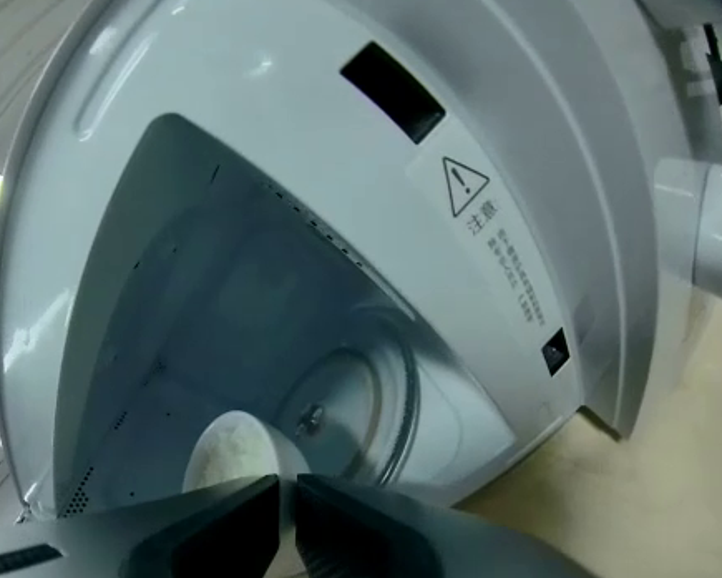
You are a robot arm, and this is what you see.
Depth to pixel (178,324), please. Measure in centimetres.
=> 27.2
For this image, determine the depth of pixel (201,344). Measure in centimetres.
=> 29.0
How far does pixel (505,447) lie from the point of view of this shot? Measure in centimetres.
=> 10.8
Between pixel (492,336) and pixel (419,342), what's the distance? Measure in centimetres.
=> 12.7
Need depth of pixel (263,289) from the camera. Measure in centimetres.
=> 29.8
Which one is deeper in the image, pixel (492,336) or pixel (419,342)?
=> pixel (419,342)
